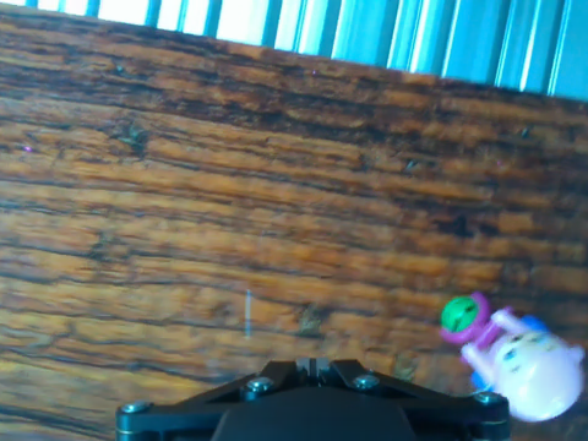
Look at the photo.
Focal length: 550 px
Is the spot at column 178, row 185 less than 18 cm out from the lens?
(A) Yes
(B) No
B

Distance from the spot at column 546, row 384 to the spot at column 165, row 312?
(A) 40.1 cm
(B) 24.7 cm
B

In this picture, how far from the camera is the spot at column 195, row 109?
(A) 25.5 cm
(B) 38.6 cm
B

